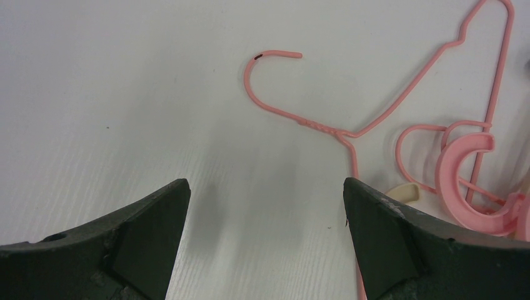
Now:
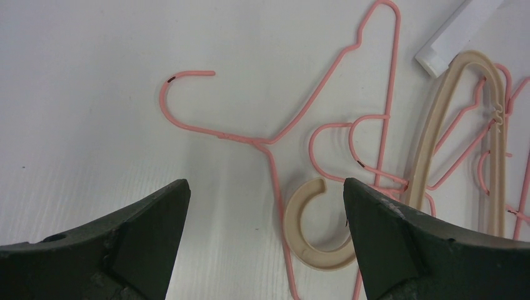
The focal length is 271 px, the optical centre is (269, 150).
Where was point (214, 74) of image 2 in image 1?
[301, 56]
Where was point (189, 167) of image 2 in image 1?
[263, 154]
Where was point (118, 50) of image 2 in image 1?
[208, 23]
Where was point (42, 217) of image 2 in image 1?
[117, 180]
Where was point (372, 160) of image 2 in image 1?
[466, 172]
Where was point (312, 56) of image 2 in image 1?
[407, 49]
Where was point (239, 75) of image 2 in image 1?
[327, 61]
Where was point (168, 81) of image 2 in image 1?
[255, 58]
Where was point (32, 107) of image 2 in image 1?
[121, 70]
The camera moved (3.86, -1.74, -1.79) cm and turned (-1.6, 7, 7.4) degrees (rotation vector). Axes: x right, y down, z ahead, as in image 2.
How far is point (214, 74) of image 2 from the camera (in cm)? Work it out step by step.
Match in image 1: (301, 56)
Lens distortion: small
Without the rotation = (301, 56) rotated by (1.6, -7, -7.4) degrees = (255, 47)
Parallax in x = 255 - 214 = 41 px
Pixels from centre = 255 - 269 = -14 px
Depth = (focal length * move right - pixels from centre * move ahead) / parallax = (271 * 3.86 - (-14) * (-1.79)) / 41 = (1046.06 - 25.06) / 41 = 1021 / 41 = 24.9 cm
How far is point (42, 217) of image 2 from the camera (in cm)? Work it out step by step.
Match in image 1: (117, 180)
Lens distortion: small
Without the rotation = (117, 180) rotated by (1.6, -7, -7.4) degrees = (76, 198)
Parallax in x = 76 - 42 = 34 px
Pixels from centre = 76 - 269 = -193 px
Depth = (focal length * move right - pixels from centre * move ahead) / parallax = (271 * 3.86 - (-193) * (-1.79)) / 34 = (1046.06 - 345.47) / 34 = 700.59 / 34 = 20.6 cm
